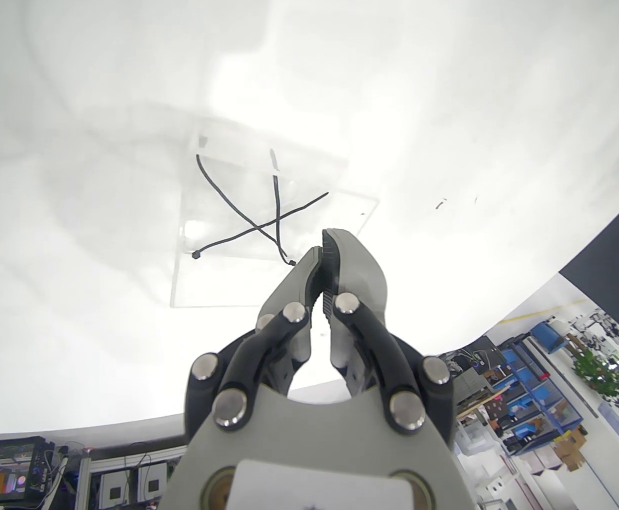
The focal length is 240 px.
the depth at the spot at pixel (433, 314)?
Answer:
0.40 m
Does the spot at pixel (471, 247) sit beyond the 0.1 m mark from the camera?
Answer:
yes
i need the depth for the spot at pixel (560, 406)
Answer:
3.90 m
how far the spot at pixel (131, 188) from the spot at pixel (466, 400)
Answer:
5.36 m
